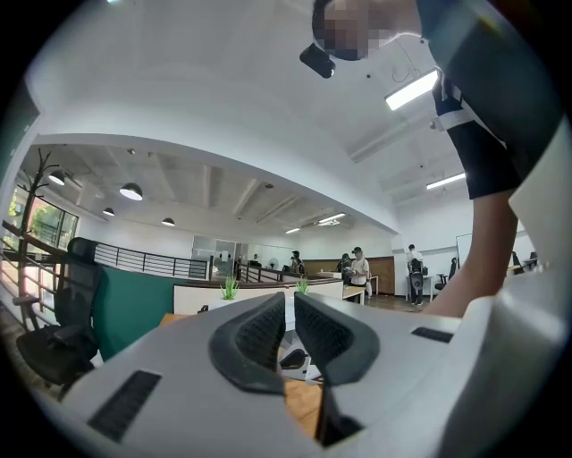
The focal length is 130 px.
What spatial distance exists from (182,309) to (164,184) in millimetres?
4495

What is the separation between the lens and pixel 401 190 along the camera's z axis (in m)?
3.186

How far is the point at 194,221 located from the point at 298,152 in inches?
177.67

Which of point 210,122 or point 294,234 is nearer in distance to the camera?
point 210,122

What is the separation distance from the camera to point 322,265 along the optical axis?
466.0 centimetres

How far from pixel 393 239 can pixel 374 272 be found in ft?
4.459

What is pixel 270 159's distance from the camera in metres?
1.346

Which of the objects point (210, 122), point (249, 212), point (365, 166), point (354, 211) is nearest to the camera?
point (210, 122)

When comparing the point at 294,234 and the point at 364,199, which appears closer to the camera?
the point at 364,199

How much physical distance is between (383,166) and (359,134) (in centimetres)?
115.1

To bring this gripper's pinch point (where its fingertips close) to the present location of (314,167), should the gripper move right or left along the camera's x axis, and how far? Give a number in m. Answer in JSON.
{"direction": "right", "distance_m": 0.362}

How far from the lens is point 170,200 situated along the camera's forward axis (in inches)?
156.85

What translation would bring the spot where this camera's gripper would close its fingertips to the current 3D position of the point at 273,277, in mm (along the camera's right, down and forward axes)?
(-332, 1114, 2982)

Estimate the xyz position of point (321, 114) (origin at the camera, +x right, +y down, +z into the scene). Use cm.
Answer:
(57.0, -187.6, 181.6)

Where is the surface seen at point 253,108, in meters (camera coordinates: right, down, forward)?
(-0.421, -1.515, 1.357)

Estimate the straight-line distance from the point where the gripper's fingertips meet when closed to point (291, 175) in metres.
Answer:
1.506

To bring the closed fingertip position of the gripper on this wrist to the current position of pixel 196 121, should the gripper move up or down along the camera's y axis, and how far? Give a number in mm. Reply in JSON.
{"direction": "up", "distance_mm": 1097}

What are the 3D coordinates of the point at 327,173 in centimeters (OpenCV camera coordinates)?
(60.0, -81.7, 187.0)

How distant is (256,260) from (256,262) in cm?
22.9

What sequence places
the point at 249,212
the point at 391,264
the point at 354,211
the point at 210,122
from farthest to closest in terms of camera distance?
the point at 249,212 → the point at 391,264 → the point at 354,211 → the point at 210,122

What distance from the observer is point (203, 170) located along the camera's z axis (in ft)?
10.193

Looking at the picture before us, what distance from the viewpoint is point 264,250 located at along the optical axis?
190.56 inches

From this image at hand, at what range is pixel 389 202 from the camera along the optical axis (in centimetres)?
333.7

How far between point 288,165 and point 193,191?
401.8cm

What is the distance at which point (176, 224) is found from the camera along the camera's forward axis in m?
4.004

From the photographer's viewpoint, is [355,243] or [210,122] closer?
[210,122]

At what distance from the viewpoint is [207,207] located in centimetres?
472.0
